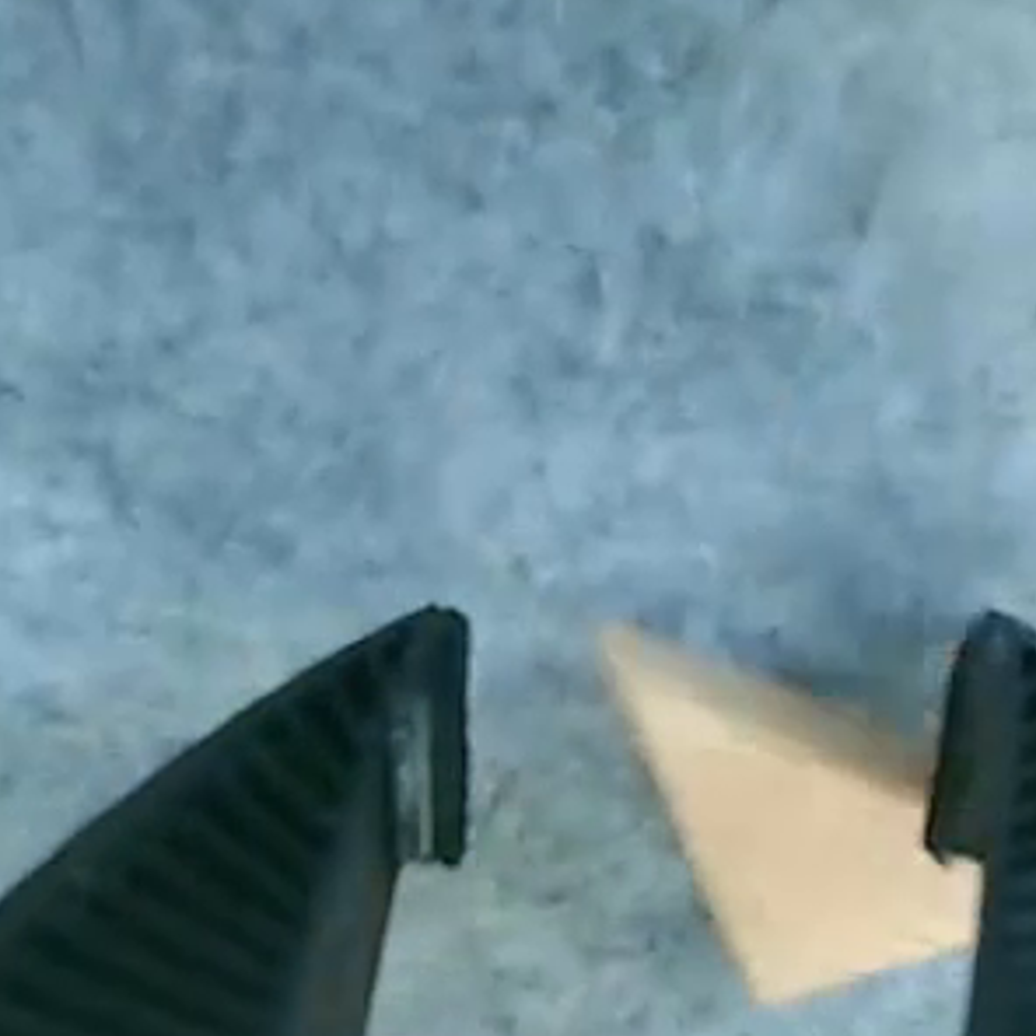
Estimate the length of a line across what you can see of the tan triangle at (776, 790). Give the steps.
True span ≈ 2.0 cm
Edges: (678, 834), (902, 736)
Apparent span = √((902 - 678)² + (834 - 736)²) = 244 px
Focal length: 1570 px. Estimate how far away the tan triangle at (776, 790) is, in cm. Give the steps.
Depth = focal length × true span / apparent span = 1570 × 2.0 / 244 = 12.9 cm
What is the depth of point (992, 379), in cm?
11.8
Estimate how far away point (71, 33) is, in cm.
11.0
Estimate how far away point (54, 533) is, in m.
0.124
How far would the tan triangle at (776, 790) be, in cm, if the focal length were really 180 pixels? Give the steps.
Depth = focal length × true span / apparent span = 180 × 2.0 / 244 = 1.5 cm
